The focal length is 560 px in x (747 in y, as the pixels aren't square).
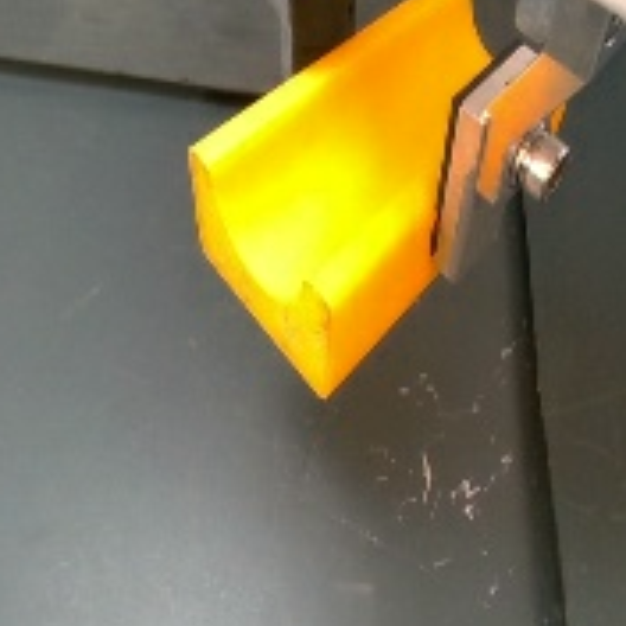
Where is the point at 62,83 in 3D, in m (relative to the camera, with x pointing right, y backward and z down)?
(-0.124, -0.279, -0.086)

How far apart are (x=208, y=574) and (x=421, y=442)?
0.259 feet

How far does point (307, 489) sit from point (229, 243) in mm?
84

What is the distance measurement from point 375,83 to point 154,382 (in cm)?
11.7

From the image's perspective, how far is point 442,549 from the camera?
183 millimetres

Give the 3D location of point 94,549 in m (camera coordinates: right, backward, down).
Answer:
(-0.070, -0.185, 0.057)

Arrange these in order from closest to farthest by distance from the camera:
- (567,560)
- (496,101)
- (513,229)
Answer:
1. (496,101)
2. (567,560)
3. (513,229)

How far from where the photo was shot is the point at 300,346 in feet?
0.410

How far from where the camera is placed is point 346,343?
0.392ft

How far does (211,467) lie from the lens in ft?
0.643

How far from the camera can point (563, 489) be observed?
0.578 feet

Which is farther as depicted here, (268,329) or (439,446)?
(439,446)

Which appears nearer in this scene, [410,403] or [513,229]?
[410,403]

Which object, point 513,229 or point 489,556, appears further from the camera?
point 513,229

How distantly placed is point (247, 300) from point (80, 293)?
11.5 centimetres

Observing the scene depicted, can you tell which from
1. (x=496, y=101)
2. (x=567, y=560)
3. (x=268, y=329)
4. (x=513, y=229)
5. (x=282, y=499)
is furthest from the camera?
(x=513, y=229)

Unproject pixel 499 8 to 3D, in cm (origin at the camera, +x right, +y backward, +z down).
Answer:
(8.5, -24.4, -10.4)

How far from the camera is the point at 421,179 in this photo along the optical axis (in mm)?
126

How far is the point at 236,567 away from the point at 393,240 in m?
0.105

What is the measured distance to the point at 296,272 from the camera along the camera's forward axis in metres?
0.130

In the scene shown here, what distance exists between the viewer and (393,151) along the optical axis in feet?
0.484

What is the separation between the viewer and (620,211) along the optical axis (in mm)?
196

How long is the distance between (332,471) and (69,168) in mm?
159
